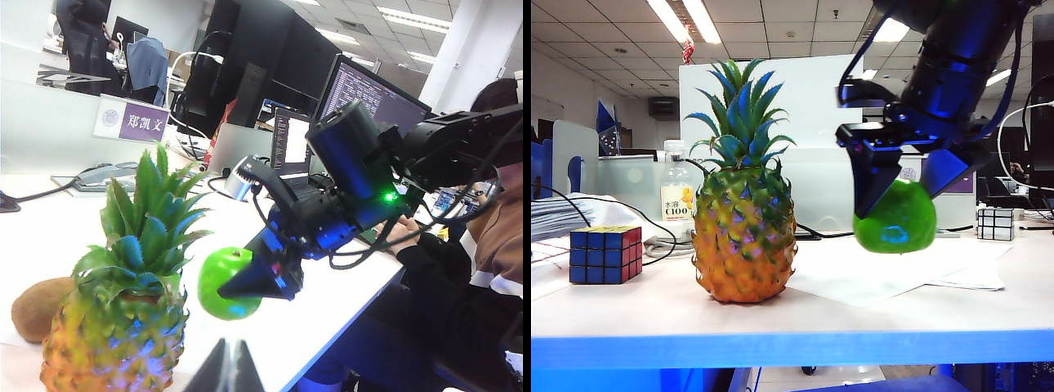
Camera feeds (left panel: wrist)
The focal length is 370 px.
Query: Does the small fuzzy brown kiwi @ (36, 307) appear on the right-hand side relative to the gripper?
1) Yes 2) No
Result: 2
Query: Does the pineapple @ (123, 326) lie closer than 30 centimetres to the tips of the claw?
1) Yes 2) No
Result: 1
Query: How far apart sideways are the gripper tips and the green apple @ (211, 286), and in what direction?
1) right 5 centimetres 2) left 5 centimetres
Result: 2
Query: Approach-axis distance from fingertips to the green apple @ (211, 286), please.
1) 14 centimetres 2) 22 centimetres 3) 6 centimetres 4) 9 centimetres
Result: 2
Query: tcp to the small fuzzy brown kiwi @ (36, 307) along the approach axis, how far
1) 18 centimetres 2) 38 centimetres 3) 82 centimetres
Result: 1
